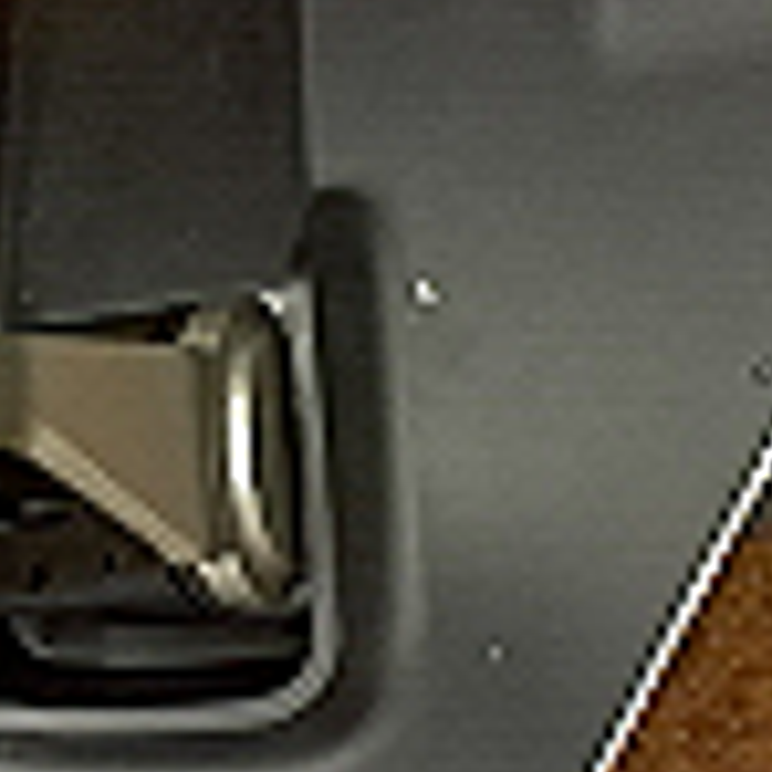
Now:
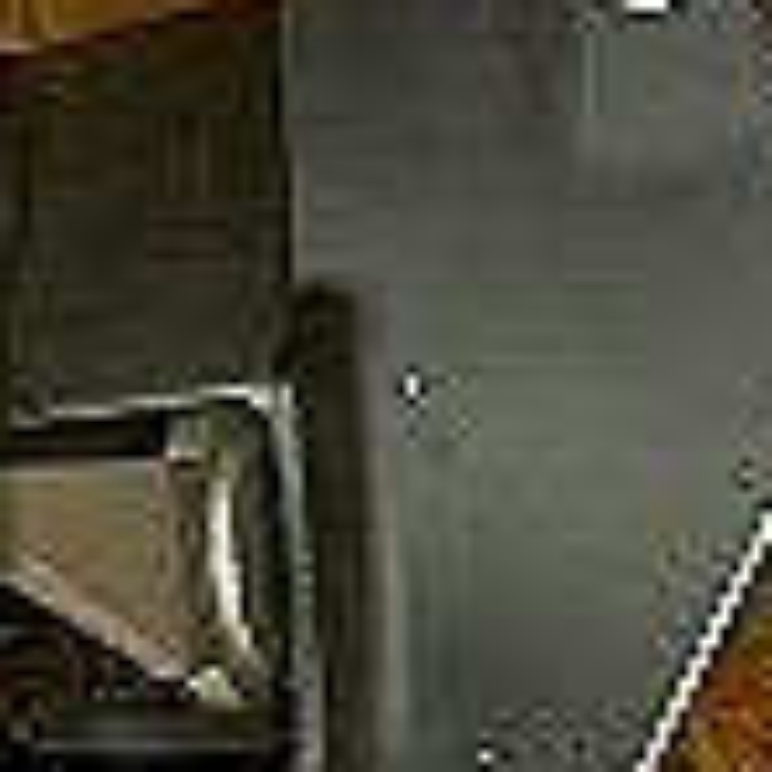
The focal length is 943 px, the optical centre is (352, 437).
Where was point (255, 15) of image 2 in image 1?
out of view
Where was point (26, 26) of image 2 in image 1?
out of view
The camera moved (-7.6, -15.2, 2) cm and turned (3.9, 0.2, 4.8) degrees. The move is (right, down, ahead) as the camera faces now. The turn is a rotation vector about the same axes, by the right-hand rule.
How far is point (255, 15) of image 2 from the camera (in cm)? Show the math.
Same point in image 1: out of view, so can't triangulate
Depth ≈ 51.6 cm
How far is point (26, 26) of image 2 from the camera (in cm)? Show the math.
Same point in image 1: out of view, so can't triangulate
Depth ≈ 82.2 cm
